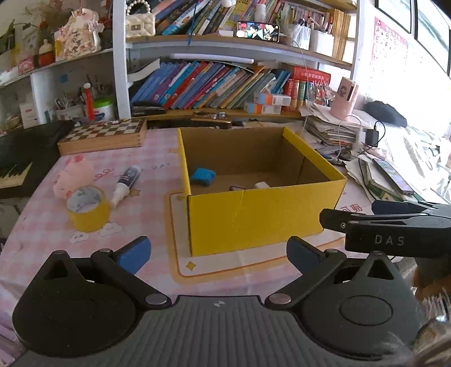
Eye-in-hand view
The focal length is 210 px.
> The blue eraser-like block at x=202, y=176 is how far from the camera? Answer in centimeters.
43.2 centimeters
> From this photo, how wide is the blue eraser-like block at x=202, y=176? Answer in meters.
0.047 meters
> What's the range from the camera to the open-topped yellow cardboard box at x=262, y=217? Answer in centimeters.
27.7 centimeters
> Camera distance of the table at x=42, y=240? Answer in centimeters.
28.4 centimeters
